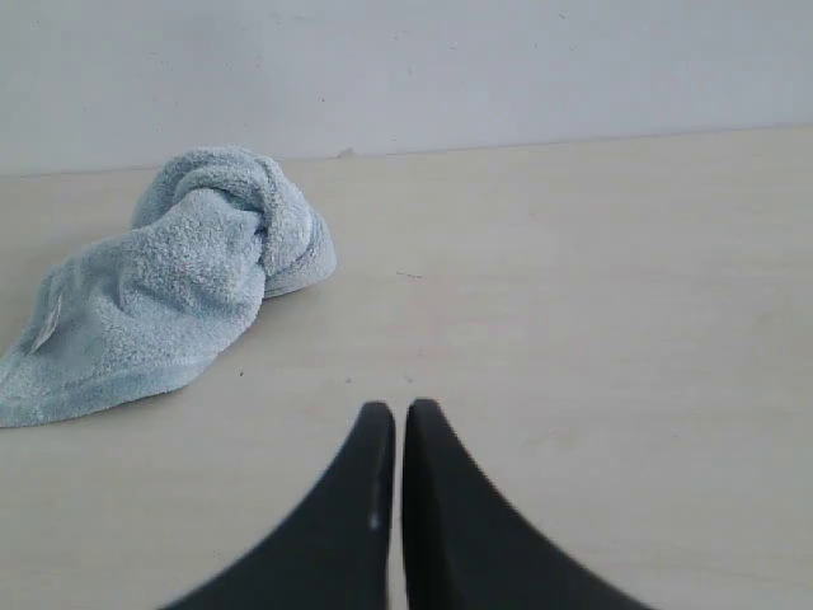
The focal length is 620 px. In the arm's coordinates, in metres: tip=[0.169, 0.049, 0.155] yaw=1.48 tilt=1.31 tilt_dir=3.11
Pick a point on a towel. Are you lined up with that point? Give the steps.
Towel: pixel (179, 272)
Going straight down, the gripper lands: below the picture
Error right in the picture ~ -0.150 m
Error up in the picture ~ 0.226 m
Picture right, in the arm's axes = (cos(yaw), sin(yaw)) = (cos(1.48), sin(1.48)) = (0.091, 0.996)
Picture up, in the arm's axes = (-sin(yaw), cos(yaw)) = (-0.996, 0.091)
Move = error right * picture right + error up * picture up = -0.150 * (0.091, 0.996) + 0.226 * (-0.996, 0.091) = (-0.239, -0.129) m
Goal = tip + move = (0.169, 0.049) + (-0.239, -0.129) = (-0.070, -0.080) m
Distance to move = sqrt((-0.239)**2 + (-0.129)**2) = 0.272 m
Lined up (within 0.02 m)? 0.272 >= 0.02, so no
